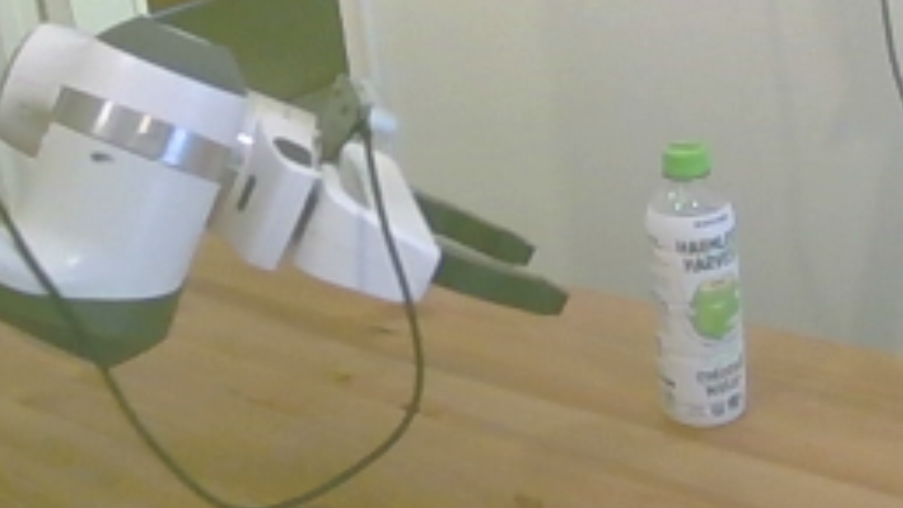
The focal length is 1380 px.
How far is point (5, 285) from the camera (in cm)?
65.6
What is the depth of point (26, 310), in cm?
66.6
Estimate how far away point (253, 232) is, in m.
0.771
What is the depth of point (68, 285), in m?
0.678
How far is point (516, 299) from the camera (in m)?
0.831
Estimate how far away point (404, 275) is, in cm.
76.5
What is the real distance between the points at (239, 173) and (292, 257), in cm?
6.1
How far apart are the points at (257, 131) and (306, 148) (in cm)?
3.2
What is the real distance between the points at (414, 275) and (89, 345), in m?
0.180
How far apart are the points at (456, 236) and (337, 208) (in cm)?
17.2
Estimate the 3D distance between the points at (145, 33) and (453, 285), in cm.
23.9
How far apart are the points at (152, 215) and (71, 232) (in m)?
0.040
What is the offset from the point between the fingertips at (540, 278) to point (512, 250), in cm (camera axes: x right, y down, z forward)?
-1.6, -1.3, 3.5
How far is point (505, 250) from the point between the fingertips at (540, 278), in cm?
4.2
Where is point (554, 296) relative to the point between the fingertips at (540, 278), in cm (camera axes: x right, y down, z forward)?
0.5, 0.3, -4.8
